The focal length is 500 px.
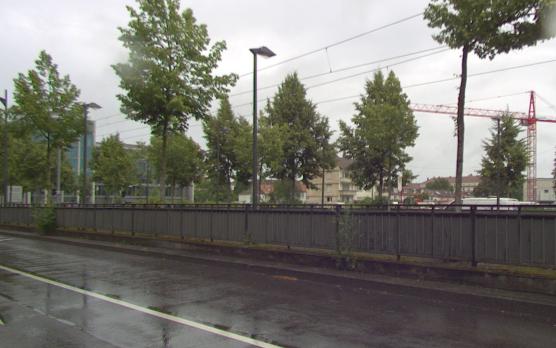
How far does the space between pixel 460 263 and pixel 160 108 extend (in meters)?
10.2

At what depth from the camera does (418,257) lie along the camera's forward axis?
331 inches

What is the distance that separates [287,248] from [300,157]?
3709 centimetres

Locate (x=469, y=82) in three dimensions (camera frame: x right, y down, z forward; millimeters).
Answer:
(3213, -1503, 8124)

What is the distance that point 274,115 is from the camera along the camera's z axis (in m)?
43.5

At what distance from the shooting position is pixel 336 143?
45.5 meters

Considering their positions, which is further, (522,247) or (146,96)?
(146,96)

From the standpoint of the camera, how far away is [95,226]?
18050 millimetres

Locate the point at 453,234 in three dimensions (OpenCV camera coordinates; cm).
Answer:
(275, 92, 756)

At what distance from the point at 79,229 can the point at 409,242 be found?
14409 millimetres

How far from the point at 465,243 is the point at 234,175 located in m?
46.7

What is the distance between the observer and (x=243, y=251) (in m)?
11.4

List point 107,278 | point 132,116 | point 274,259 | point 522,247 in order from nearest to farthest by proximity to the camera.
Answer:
point 522,247
point 274,259
point 132,116
point 107,278

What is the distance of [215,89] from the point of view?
51.0 feet

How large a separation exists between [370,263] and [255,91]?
508cm

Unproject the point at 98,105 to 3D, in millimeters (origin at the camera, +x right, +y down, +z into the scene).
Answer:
(-6553, -2425, 19777)

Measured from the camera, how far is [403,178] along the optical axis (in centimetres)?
3674

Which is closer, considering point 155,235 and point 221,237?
point 221,237

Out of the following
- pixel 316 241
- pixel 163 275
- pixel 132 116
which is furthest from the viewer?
pixel 132 116

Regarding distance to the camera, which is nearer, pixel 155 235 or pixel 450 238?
pixel 450 238

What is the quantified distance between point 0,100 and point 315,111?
25275 mm

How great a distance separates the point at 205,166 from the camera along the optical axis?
51.5m

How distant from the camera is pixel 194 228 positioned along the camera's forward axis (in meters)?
13.2
